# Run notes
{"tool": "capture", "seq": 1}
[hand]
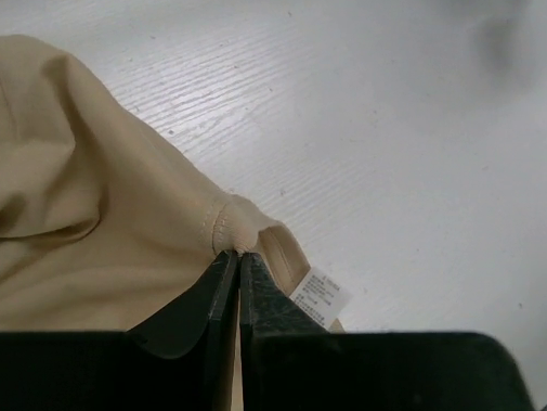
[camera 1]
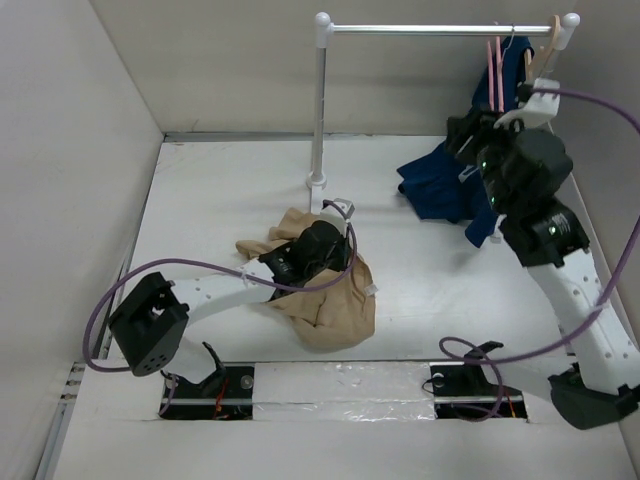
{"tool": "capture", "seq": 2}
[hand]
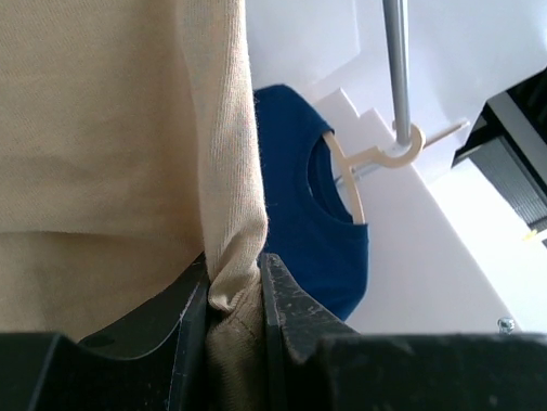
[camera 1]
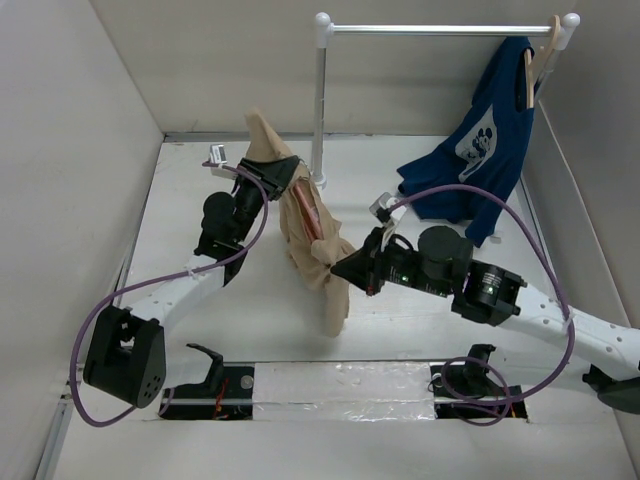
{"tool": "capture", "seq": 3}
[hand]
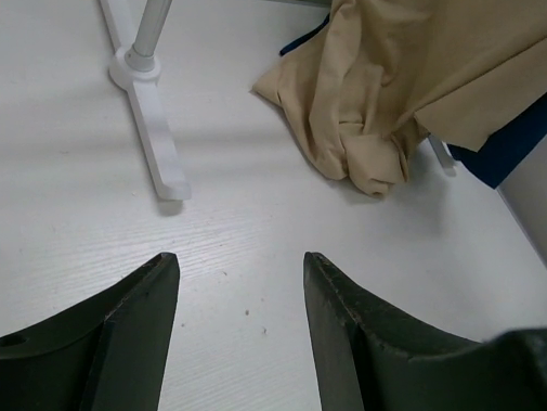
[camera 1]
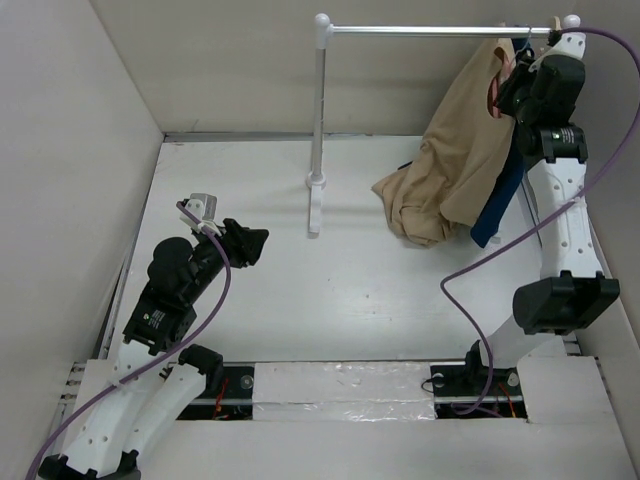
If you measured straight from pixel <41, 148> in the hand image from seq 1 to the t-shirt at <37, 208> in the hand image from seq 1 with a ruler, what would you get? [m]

0.029

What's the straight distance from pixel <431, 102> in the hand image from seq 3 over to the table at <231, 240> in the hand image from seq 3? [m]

0.335

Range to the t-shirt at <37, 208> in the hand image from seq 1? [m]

0.199

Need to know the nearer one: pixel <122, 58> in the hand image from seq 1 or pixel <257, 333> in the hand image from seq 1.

pixel <257, 333> in the hand image from seq 1

